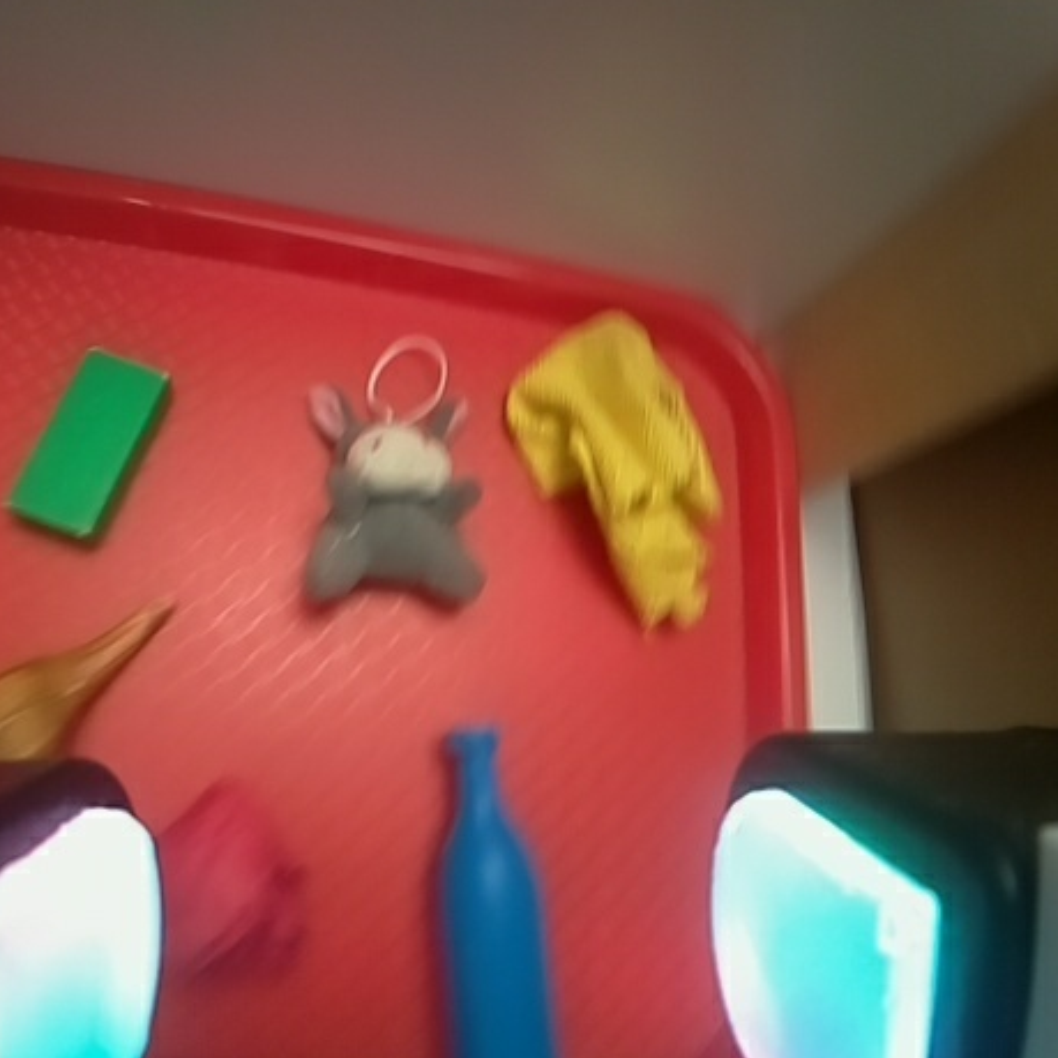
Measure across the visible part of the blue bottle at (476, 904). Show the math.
Actual span ≈ 3.1 cm
Edge pixels: (438, 908), (539, 900)
Apparent span = √((539 − 438)² + (908 − 900)²) = 101 px
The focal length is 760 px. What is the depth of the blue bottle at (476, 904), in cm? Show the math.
Depth = focal length × actual span / apparent span = 760 × 3.1 / 101 = 23.3 cm
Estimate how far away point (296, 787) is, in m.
0.24
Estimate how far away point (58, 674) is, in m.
0.23
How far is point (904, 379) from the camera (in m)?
0.25
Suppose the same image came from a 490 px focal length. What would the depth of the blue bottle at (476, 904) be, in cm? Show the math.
Depth = focal length × actual span / apparent span = 490 × 3.1 / 101 = 15.0 cm
